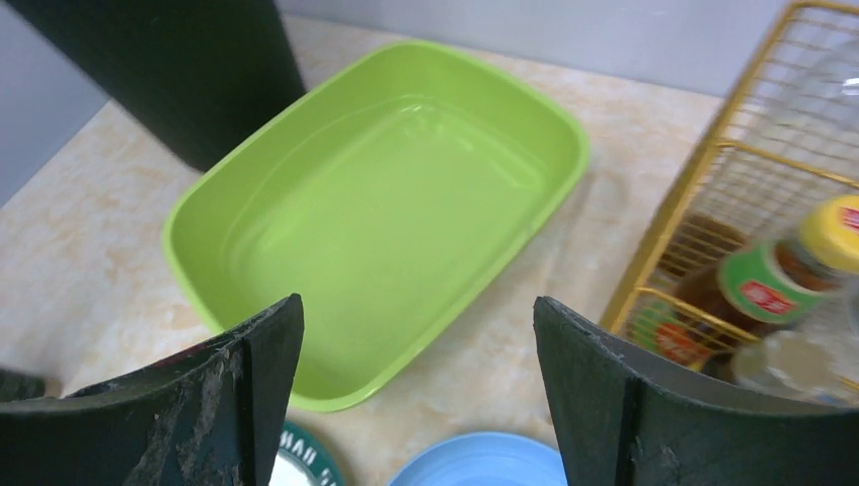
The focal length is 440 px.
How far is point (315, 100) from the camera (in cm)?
46.4
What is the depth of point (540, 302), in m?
0.143
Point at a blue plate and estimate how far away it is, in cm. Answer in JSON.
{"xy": [481, 458], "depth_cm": 34.0}
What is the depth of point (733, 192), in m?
0.283
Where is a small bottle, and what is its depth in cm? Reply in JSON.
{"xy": [762, 288], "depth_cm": 20.9}
